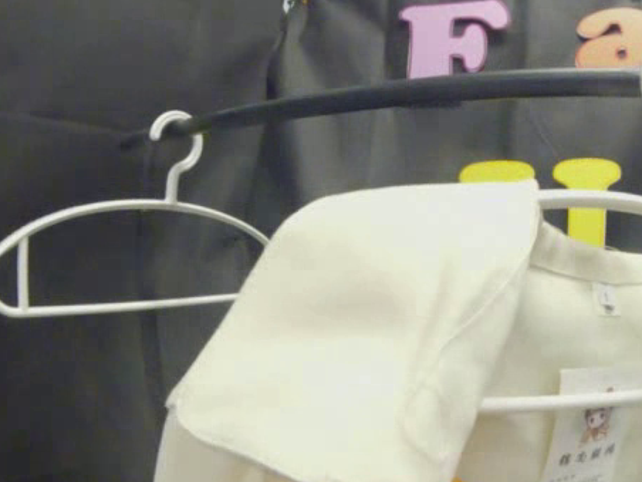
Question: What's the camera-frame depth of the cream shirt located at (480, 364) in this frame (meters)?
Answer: 0.129

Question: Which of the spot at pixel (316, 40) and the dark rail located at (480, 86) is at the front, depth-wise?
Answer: dark rail located at (480, 86)

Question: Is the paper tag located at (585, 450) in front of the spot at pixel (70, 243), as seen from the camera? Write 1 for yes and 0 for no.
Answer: 1

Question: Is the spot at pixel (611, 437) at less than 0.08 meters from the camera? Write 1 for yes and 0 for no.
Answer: 0

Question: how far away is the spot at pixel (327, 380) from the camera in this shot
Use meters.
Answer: 0.133

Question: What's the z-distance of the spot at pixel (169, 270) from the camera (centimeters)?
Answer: 95.3

